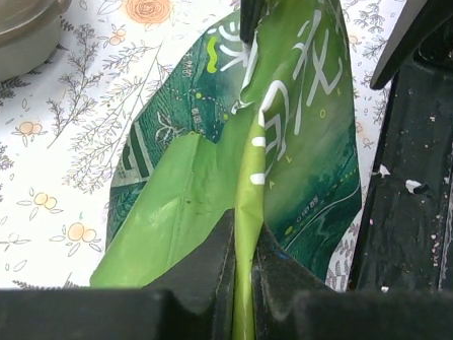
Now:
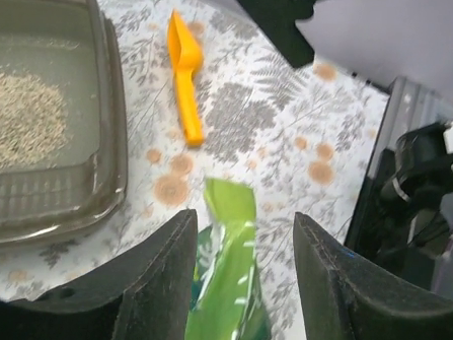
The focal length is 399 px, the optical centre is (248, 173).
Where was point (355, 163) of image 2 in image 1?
out of view
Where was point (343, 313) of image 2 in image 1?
on the gripper
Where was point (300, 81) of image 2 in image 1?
out of view
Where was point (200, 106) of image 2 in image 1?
out of view
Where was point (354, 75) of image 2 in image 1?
out of view
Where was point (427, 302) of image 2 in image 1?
on the gripper
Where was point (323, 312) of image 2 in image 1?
on the gripper
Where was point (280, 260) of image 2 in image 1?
hidden
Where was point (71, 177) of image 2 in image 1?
out of view
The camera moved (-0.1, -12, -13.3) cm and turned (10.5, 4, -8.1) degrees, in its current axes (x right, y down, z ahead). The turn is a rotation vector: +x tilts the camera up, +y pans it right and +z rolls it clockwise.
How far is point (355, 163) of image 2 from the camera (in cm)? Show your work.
Same point in image 1: out of view, so can't triangulate
Depth by eye ≈ 61.4 cm
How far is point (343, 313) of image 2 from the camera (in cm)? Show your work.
Same point in image 1: it moves with the camera, so can't triangulate
Depth by eye ≈ 7.2 cm
